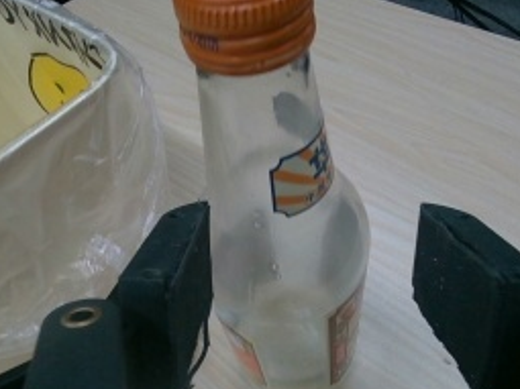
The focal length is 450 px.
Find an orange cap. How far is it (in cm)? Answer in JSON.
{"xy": [243, 7], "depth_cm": 7.8}
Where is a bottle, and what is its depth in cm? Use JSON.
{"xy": [288, 220], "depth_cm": 12.1}
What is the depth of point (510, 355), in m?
0.072
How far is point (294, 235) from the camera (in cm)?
12.5
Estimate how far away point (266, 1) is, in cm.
7.9
